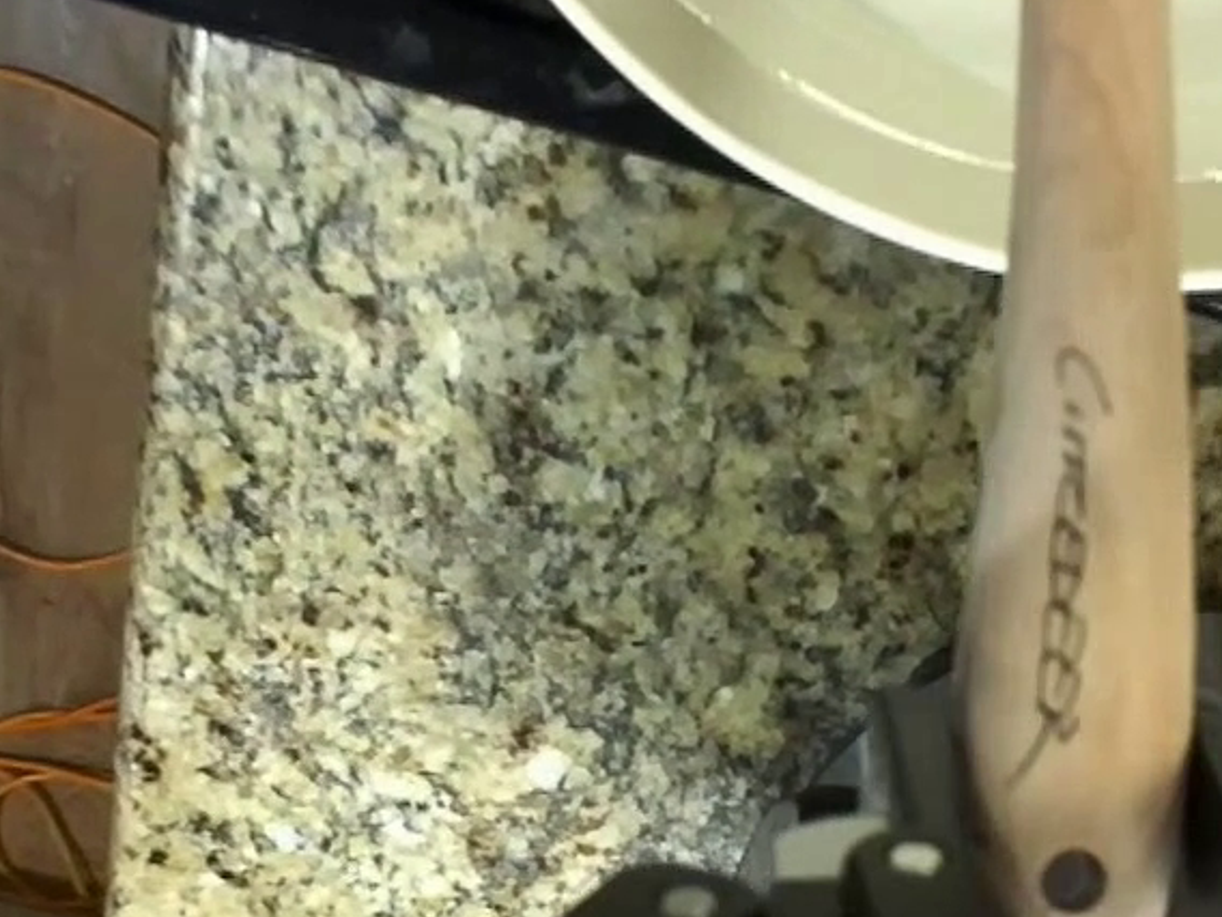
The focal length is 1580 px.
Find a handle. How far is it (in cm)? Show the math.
Pixel: (1081, 629)
Endpoints: (982, 457), (1190, 457)
Size in the image = 1190 − 982 = 208 px
True size ≈ 2.1 cm
Distance = focal length × true size ÷ size in the image = 1580 × 2.1 ÷ 208 = 16.0 cm
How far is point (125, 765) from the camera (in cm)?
51.0
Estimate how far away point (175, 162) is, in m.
0.403
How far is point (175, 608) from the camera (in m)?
0.475
